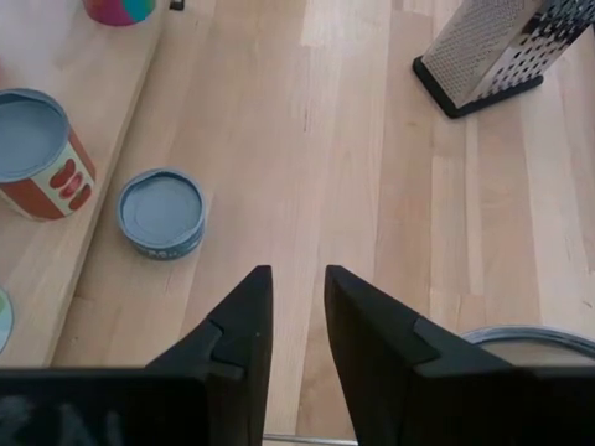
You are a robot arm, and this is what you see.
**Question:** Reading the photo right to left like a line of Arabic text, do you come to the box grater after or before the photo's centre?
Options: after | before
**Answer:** before

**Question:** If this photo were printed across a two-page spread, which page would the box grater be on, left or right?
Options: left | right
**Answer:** right

